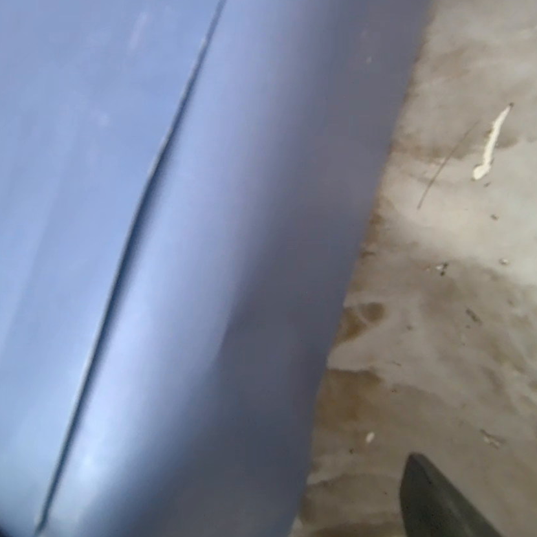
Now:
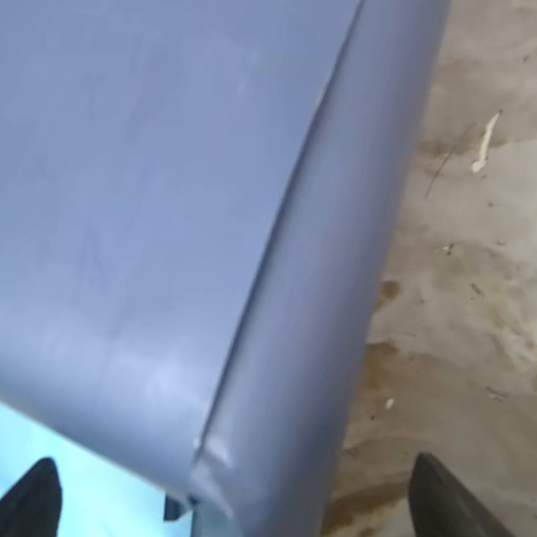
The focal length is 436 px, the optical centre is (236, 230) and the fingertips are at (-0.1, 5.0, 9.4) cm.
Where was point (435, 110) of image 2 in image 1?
[431, 108]
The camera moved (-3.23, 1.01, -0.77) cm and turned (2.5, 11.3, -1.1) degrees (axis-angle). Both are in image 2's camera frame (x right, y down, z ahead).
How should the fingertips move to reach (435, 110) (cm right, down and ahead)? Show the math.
Match in image 1: (431, 108)
Lens distortion: small
Without the rotation = (431, 108) rotated by (-2.5, -11.3, 1.1) degrees = (335, 138)
Disparity in x = 335 - 435 = -100 px
Pixels from centre = 335 - 236 = 99 px
Depth = (focal length * move right - pixels from centre * move ahead) / disparity = (436 * (-3.23) - 99 * (-0.77)) / (-100) = (-1408.28 - (-76.23)) / (-100) = -1332.05 / (-100) = 13.3 cm
Right of the camera ~ 6.1 cm
Down from the camera ~ -3.4 cm
From the fingertips = (right, down, depth) - fingertips = (6.1, -3.4, 13.3) - (-0.1, 5.0, 9.4) = (6.2, -8.4, 3.9) cm
Between the fingers? no
